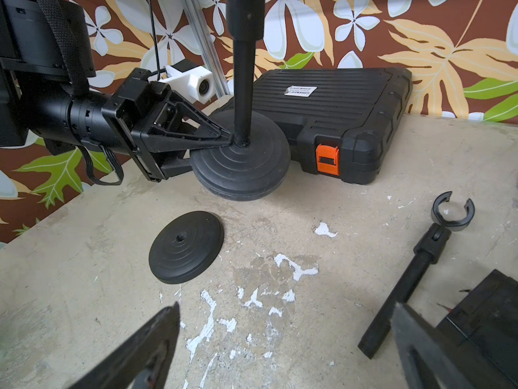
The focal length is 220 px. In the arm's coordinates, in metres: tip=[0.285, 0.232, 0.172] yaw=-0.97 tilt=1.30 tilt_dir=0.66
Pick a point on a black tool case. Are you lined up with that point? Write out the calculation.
Black tool case: pixel (339, 124)
Where the gripper would land, going straight down: (319, 388)
Gap right in the picture ≈ 0.072 m
Gap up in the picture ≈ 0.284 m
Picture right, in the arm's axes = (cos(yaw), sin(yaw)) = (cos(-0.97), sin(-0.97)) = (0.565, -0.825)
Picture up, in the arm's axes = (-sin(yaw), cos(yaw)) = (0.825, 0.565)
Move = gap right · picture right + gap up · picture up = 0.072 · (0.565, -0.825) + 0.284 · (0.825, 0.565) = (0.275, 0.101) m
Target = tip + move = (0.285, 0.232) + (0.275, 0.101) = (0.560, 0.333) m
Distance to move = √(0.275² + 0.101²) = 0.293 m
Lined up (within 0.02 m)? 0.293 ≥ 0.02, so no
